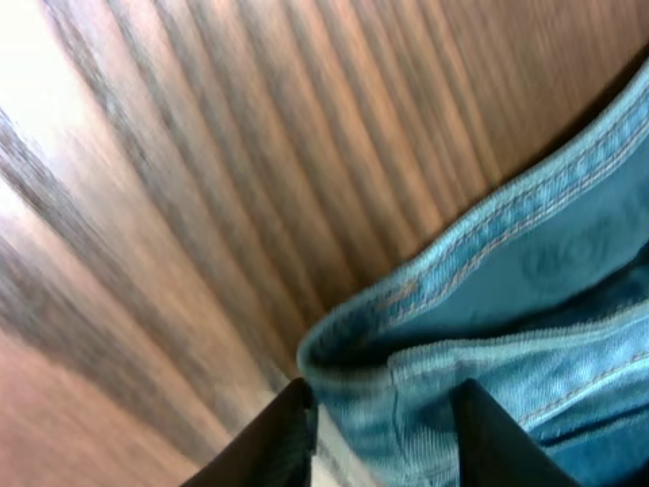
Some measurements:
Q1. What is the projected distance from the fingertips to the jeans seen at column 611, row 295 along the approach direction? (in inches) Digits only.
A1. 0.8

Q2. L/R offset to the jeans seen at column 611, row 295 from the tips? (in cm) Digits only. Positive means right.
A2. 5.6

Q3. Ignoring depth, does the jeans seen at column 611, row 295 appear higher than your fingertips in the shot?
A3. yes

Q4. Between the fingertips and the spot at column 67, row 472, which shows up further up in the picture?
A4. the fingertips

